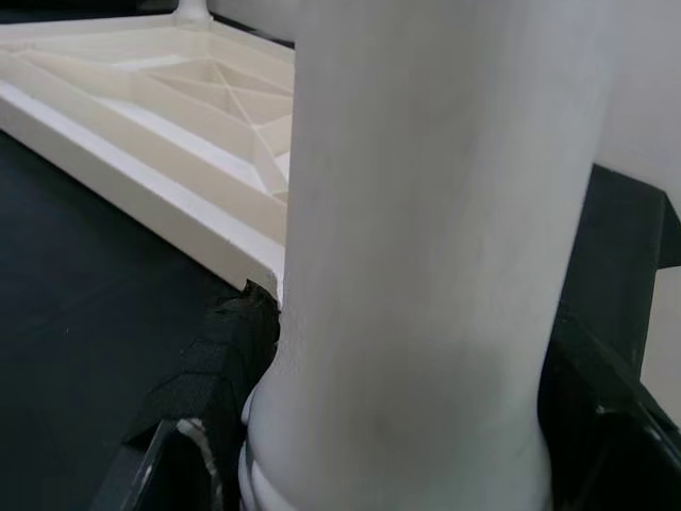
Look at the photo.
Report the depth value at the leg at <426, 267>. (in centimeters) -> about 5.5 cm
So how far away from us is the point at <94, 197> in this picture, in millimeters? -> about 298 mm
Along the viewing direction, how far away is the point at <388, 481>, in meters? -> about 0.058 m
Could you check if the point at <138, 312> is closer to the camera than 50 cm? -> yep
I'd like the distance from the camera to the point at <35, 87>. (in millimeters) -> about 364 mm
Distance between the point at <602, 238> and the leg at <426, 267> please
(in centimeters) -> about 36.7 cm
